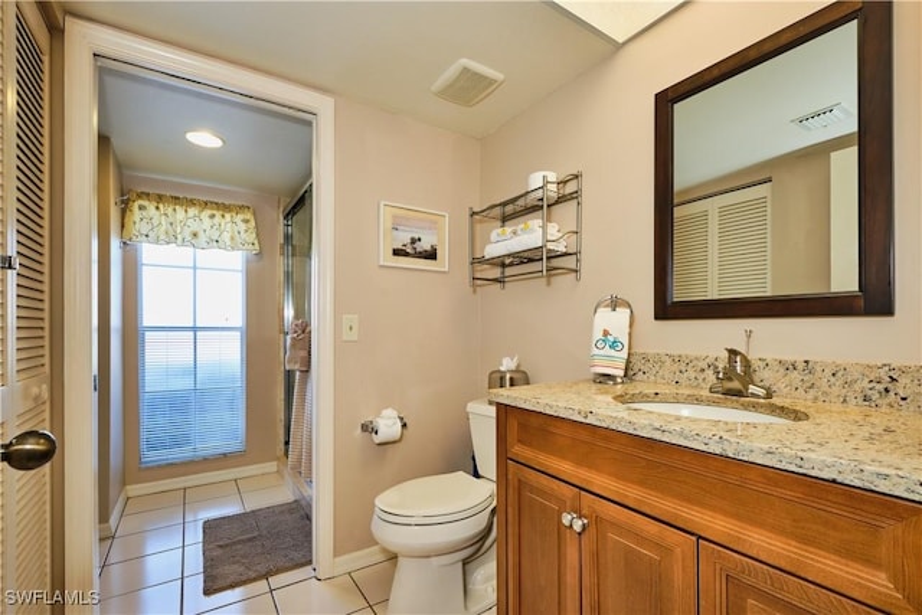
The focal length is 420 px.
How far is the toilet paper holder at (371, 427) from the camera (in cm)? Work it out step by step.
Edge pixels: (361, 428), (406, 421)
Physical size ≈ 21.5 cm
Apparent size = √((406 - 361)² + (428 - 421)²) = 46 px
Depth = focal length · physical size / apparent size = 420 · 21.5 / 46 = 196.3 cm
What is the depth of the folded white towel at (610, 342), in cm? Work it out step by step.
Edge pixels: (619, 307), (614, 376)
Physical size ≈ 24.5 cm
Apparent size = √((619 - 614)² + (376 - 307)²) = 69 px
Depth = focal length · physical size / apparent size = 420 · 24.5 / 69 = 149.1 cm
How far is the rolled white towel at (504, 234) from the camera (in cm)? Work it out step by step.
Edge pixels: (489, 237), (516, 231)
Physical size ≈ 12.4 cm
Apparent size = √((516 - 489)² + (237 - 231)²) = 28 px
Depth = focal length · physical size / apparent size = 420 · 12.4 / 28 = 186.0 cm
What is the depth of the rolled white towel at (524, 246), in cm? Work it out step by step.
Edge pixels: (483, 249), (565, 241)
Physical size ≈ 34.2 cm
Apparent size = √((565 - 483)² + (249 - 241)²) = 82 px
Depth = focal length · physical size / apparent size = 420 · 34.2 / 82 = 175.2 cm
